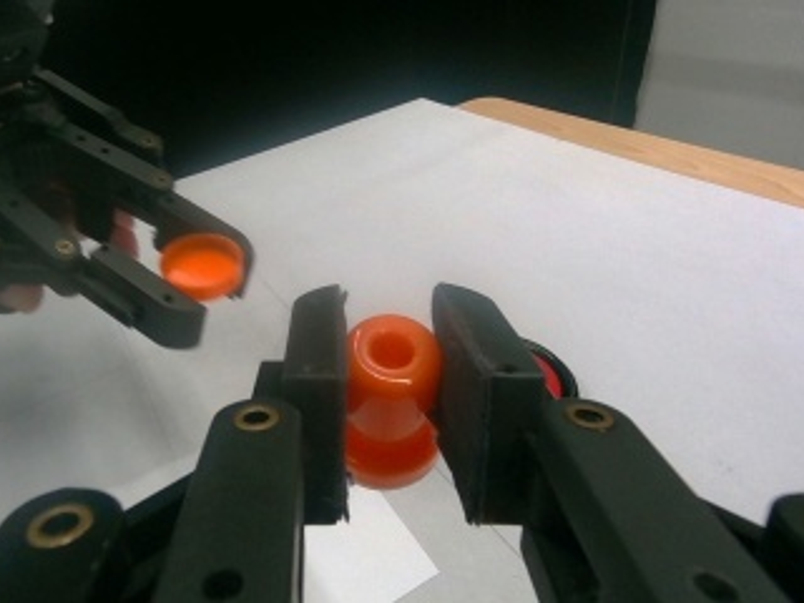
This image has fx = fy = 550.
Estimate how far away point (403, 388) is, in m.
0.090
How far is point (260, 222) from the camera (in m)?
0.427
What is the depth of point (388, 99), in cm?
73.7
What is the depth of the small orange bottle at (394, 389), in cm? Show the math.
True size ≈ 3.0 cm
Edges: (394, 315), (394, 486)
Apparent size = 486 − 315 = 171 px
Distance = focal length × true size / apparent size = 550 × 3.0 / 171 = 9.6 cm
